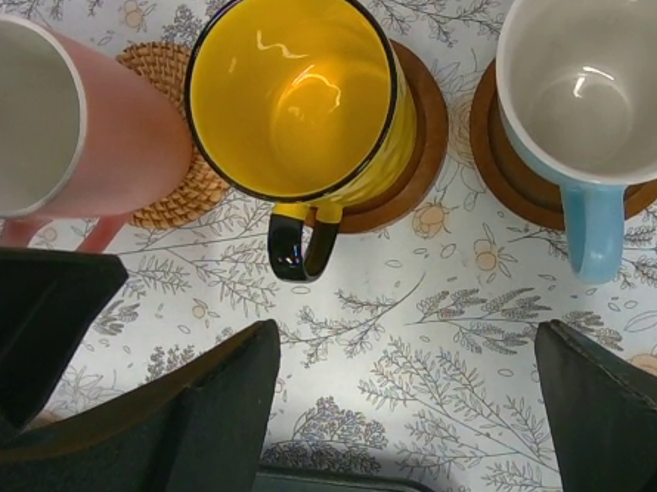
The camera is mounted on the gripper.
Operator: Would cropping away the right half of this picture keep the pink cup located at column 47, row 130 in view?
Robot: Yes.
Operator: If a tool sits on the right side of the blue cup located at column 622, row 45 in the camera's view and pushes it sideways, will the blue cup located at column 622, row 45 move away from the gripper?
Robot: No.
Operator: If the arm picks up the pink cup located at column 47, row 130 and sets it down on the blue cup located at column 622, row 45, is its sideways motion in the image leftward?
Robot: No.
